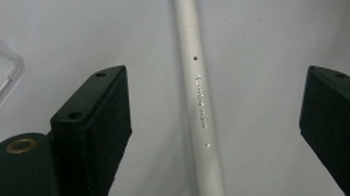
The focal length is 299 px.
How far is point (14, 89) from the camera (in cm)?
15.9
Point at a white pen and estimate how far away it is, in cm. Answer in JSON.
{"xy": [201, 121], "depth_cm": 16.1}
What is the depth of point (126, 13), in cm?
17.9
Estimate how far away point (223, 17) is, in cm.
18.8
